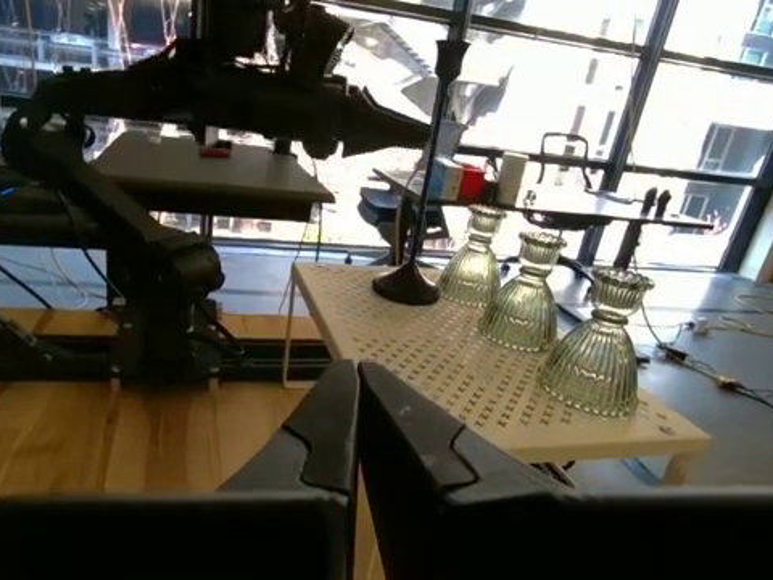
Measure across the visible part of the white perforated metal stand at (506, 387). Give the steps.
Physical size: about 36.0 cm
Edge pixels: (291, 282), (683, 474)
Size in the image = sqrt((683 - 291)^2 + (474 - 282)^2) = 436 px
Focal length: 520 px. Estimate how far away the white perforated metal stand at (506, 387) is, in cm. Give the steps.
Depth = focal length * physical size / size in the image = 520 * 36.0 / 436 = 42.9 cm
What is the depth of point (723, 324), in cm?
340.9
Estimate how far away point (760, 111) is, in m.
4.005
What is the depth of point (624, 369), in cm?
35.9
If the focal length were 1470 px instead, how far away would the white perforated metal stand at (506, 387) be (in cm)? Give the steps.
Depth = focal length * physical size / size in the image = 1470 * 36.0 / 436 = 121.4 cm
